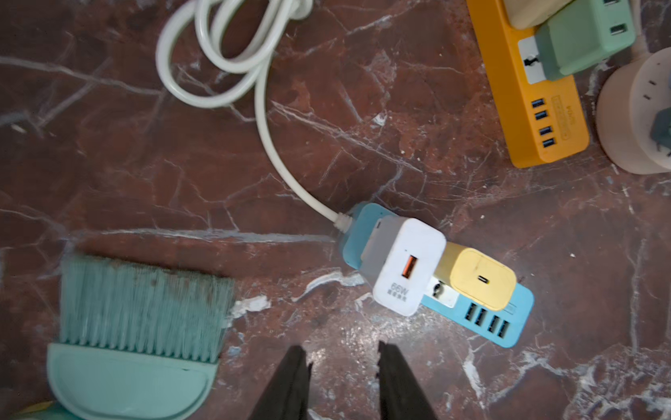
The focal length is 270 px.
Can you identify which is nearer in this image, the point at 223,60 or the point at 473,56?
the point at 223,60

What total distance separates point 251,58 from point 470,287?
0.683 feet

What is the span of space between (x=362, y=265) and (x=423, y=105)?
14.4 centimetres

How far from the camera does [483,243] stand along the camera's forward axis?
0.796ft

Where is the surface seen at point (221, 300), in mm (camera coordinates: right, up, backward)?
(-89, -66, -215)

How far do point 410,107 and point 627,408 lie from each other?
347 mm

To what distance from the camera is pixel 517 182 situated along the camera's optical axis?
244 millimetres

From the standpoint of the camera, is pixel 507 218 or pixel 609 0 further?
pixel 507 218

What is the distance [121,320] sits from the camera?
0.210 meters

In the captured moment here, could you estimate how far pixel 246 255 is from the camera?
0.739ft

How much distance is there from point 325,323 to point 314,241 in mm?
67

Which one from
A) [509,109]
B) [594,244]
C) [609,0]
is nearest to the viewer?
[609,0]

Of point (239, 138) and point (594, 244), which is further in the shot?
point (594, 244)

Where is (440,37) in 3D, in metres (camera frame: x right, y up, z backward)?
(0.094, 0.143, -0.235)

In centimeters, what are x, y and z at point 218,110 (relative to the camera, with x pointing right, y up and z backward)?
(-9.6, 7.6, -22.2)

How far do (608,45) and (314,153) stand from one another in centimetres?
21.0

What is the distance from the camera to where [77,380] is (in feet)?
0.683

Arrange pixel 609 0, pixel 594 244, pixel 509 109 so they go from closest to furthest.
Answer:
1. pixel 609 0
2. pixel 509 109
3. pixel 594 244

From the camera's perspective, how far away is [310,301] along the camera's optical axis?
230 millimetres

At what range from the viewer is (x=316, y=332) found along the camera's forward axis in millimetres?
231

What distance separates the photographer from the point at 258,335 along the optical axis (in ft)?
0.745

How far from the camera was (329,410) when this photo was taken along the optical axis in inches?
9.19

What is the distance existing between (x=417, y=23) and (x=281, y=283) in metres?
0.242
